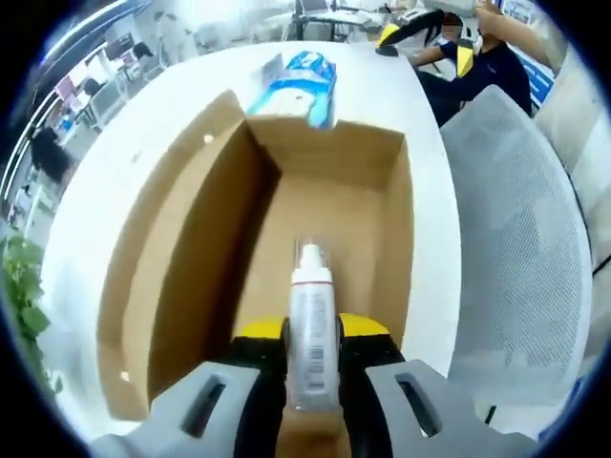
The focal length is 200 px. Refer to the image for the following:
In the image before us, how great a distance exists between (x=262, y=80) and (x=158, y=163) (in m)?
0.25

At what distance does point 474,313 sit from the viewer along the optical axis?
176mm

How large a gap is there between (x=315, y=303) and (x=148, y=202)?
254 mm

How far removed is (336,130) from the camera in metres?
0.17

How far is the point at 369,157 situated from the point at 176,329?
231mm

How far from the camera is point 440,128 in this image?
0.30 m

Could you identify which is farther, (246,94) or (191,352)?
(246,94)

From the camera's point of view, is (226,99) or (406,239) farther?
(226,99)

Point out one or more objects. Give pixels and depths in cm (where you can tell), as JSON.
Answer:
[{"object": "grey mesh chair", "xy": [520, 258]}, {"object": "white spray bottle", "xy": [312, 334], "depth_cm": 9.8}, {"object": "blue wipes pack", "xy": [301, 86], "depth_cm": 28.6}, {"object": "open shoe box", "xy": [205, 219], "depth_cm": 14.5}, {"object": "white table", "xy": [143, 124]}]

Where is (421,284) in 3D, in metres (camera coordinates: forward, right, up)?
(0.188, 0.117, -0.061)

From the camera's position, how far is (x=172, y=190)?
0.742 ft

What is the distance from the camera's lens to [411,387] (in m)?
0.04

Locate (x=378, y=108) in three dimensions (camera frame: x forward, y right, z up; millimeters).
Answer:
(312, 121, 220)

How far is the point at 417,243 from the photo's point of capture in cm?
20.8

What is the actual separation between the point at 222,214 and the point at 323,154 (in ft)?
0.38

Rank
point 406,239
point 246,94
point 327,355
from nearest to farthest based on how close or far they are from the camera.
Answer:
1. point 327,355
2. point 406,239
3. point 246,94

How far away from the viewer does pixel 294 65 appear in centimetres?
29.8

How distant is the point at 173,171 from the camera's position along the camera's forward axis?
23.5 centimetres
